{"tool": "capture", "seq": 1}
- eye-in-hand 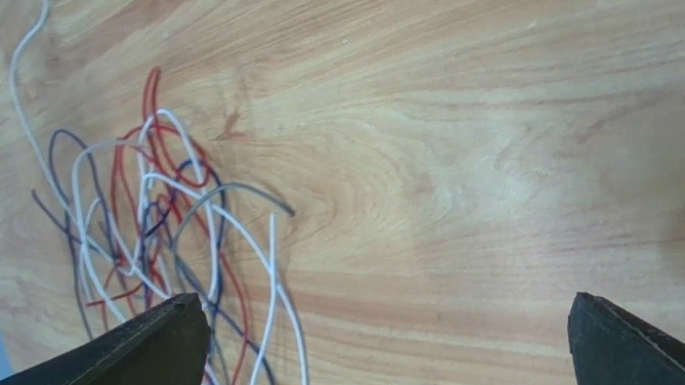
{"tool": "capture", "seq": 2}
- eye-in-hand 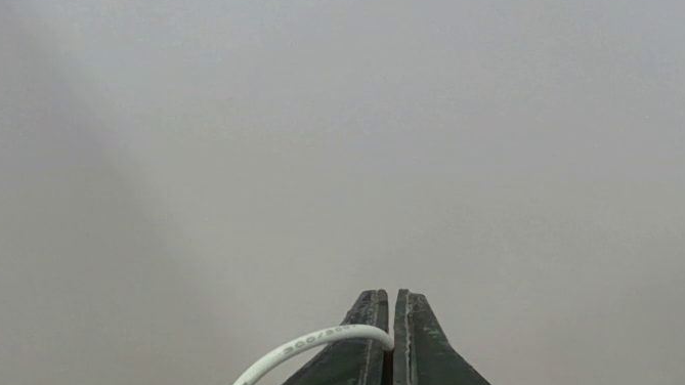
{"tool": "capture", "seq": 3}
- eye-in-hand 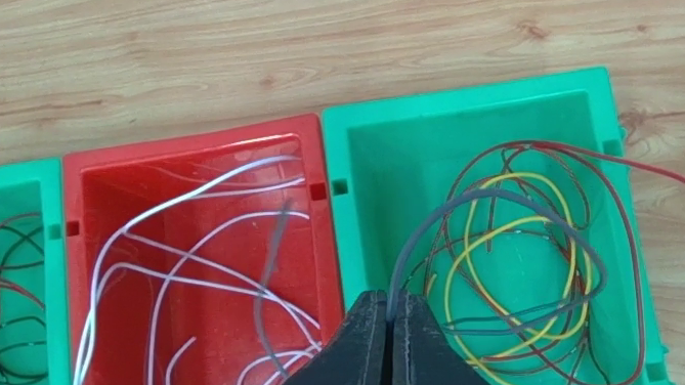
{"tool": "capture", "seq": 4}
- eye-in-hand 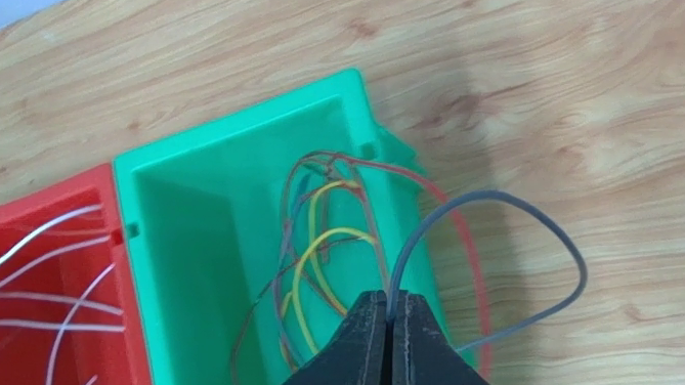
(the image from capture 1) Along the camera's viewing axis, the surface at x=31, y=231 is 56.6 cm out.
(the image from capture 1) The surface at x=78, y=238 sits 47.7 cm from the camera.
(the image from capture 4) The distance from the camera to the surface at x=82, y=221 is 35.5 cm.
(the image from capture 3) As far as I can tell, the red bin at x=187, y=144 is 29.7 cm from the camera.
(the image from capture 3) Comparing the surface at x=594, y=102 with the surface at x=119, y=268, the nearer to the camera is the surface at x=594, y=102.
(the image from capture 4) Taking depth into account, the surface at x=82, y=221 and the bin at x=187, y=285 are 8.8 cm apart.
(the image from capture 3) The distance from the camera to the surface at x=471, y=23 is 36.4 cm.
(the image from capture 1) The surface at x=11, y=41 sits 47.7 cm from the camera.
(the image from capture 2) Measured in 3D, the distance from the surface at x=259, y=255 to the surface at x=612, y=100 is 23.0 cm.
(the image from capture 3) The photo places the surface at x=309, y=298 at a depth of 34.7 cm.
